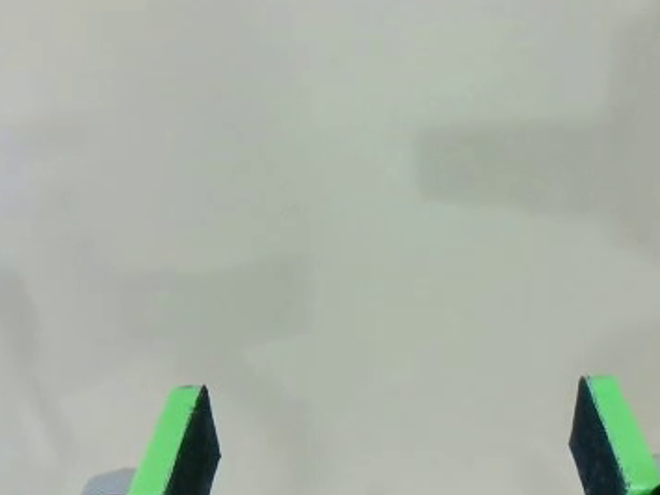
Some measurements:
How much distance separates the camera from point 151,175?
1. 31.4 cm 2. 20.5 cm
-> 1.
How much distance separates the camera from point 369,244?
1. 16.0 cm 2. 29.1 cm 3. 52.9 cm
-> 2.
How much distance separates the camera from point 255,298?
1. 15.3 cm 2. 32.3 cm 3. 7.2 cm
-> 2.
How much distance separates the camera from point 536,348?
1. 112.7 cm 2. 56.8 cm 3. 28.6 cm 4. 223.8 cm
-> 3.
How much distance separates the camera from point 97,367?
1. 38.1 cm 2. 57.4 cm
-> 1.
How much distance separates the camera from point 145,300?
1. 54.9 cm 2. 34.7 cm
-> 2.
